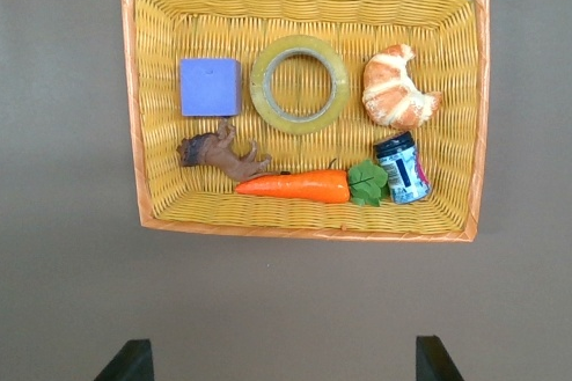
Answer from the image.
### With only a small cloth at hand, which would be harder to cover completely, the tape near column 293, row 45 or the yellow basket near column 180, row 16?
The yellow basket.

### Would the yellow basket near column 180, row 16 overhang the gripper less than the tape near column 293, row 45 does?
No.

